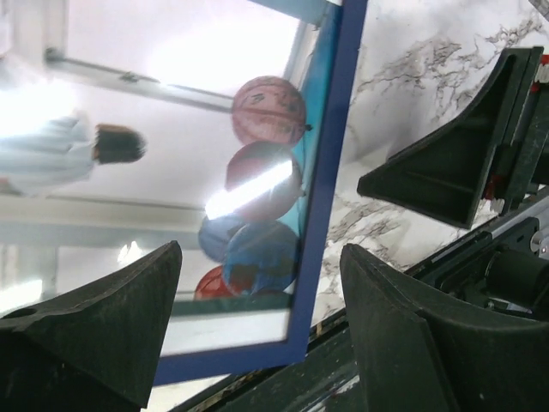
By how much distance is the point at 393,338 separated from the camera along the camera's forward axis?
8.7cm

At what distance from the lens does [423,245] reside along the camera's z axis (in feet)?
1.204

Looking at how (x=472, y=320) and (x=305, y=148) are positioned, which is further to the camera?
(x=305, y=148)

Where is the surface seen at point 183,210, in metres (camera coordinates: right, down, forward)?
(-0.066, 0.000, 0.237)

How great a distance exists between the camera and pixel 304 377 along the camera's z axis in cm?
32.8

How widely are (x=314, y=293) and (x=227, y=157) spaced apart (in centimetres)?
13.8

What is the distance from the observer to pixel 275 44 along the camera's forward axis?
9.54 inches

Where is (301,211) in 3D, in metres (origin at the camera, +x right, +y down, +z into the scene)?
(0.020, 0.001, 0.273)

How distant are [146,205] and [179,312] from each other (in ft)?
0.270

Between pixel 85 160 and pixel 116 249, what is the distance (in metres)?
0.060

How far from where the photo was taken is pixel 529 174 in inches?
7.69

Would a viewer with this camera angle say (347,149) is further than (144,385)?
Yes

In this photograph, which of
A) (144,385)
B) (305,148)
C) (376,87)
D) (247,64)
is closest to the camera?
(144,385)

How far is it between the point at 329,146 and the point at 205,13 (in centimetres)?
12.9

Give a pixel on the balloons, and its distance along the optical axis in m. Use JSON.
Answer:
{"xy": [268, 110], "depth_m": 0.249}

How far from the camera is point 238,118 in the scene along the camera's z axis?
24.2cm

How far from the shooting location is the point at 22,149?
188 millimetres

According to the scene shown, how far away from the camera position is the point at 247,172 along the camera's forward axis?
0.253 meters
